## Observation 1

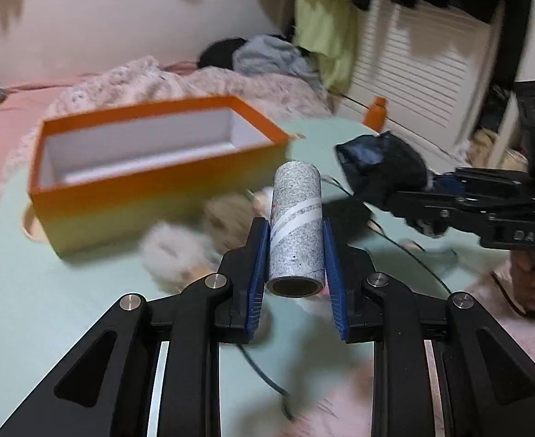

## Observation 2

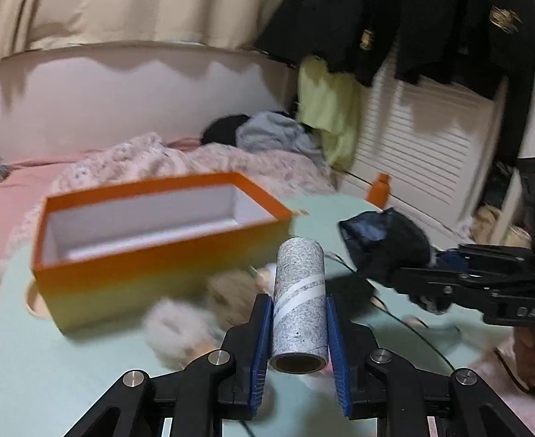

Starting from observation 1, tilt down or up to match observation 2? Up
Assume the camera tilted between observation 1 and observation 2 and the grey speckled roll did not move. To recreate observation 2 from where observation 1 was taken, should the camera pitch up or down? Up
